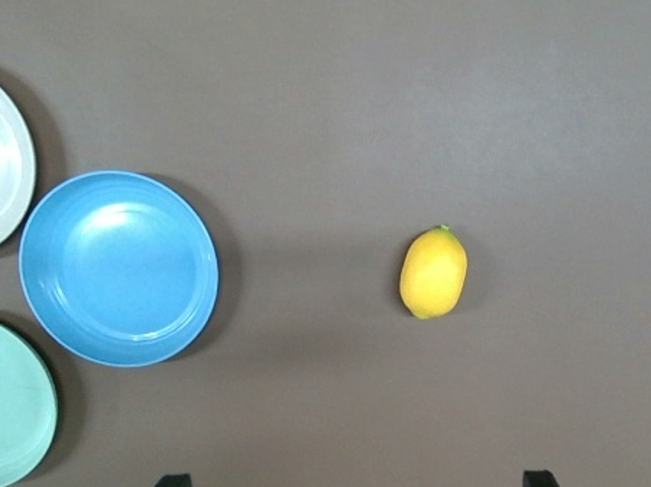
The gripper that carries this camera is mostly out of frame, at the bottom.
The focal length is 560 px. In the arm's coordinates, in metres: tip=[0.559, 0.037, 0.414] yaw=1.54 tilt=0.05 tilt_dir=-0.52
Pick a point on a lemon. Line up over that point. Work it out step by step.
Lemon: at (433, 270)
Where the gripper would land: (392, 269)
Error right in the picture ~ 0.039 m
Error up in the picture ~ 0.010 m
Picture right, in the arm's axes = (cos(yaw), sin(yaw)) = (cos(1.54), sin(1.54)) = (0.031, 1.000)
Picture up, in the arm's axes = (-sin(yaw), cos(yaw)) = (-1.000, 0.031)
Move = error right * picture right + error up * picture up = 0.039 * (0.031, 1.000) + 0.010 * (-1.000, 0.031) = (-0.009, 0.039) m
New position = tip + move = (0.559, 0.037) + (-0.009, 0.039) = (0.550, 0.076) m
Length of the move = sqrt((-0.009)**2 + 0.039**2) = 0.040 m
Already lined up (within 0.02 m)? 0.040 >= 0.02, so no
